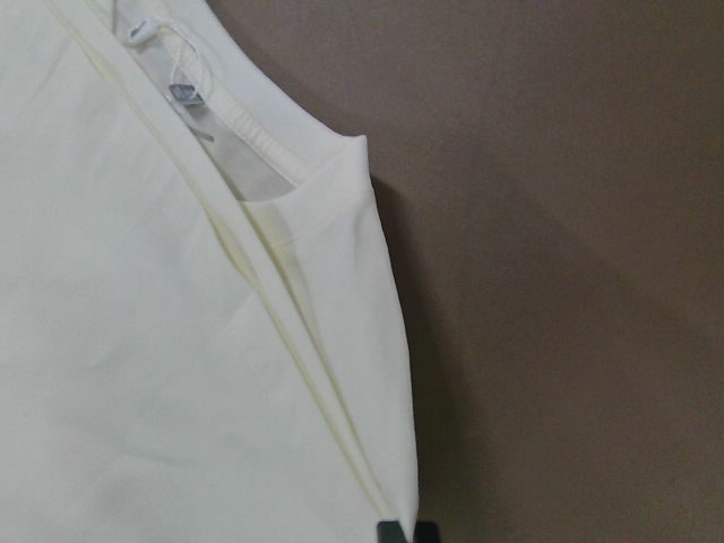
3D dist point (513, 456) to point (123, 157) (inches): 8.8
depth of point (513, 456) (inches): 8.4
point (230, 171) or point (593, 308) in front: point (593, 308)
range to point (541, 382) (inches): 8.3
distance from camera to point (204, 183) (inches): 9.5
